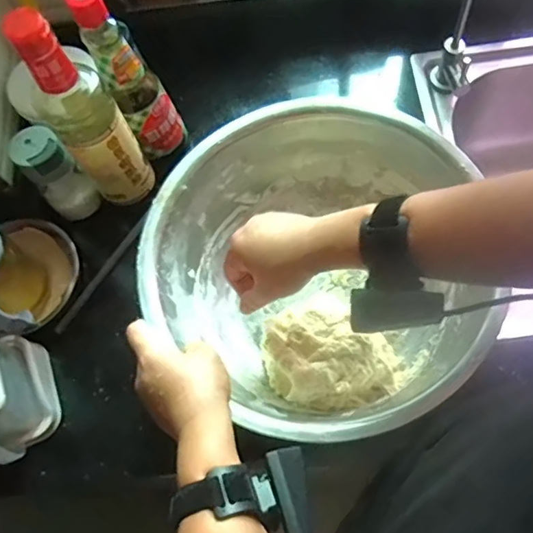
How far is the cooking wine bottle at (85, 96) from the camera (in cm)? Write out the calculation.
Opposite edges: (13, 9), (137, 201)
True size ≈ 22.2 cm
Size in the image = √((137 - 13)² + (201 - 9)²) = 229 px
Focal length ≈ 540 px
Depth = focal length × true size / size in the image = 540 × 22.2 / 229 = 52.3 cm
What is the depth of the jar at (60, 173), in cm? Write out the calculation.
Opposite edges: (19, 131), (92, 215)
True size ≈ 12.3 cm
Size in the image = √((92 - 19)² + (215 - 131)²) = 111 px
Depth = focal length × true size / size in the image = 540 × 12.3 / 111 = 59.8 cm
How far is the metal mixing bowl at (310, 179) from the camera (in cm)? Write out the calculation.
Opposite edges: (141, 309), (507, 309)
True size ≈ 37.9 cm
Size in the image = 507 - 141 = 366 px
Depth = focal length × true size / size in the image = 540 × 37.9 / 366 = 55.9 cm
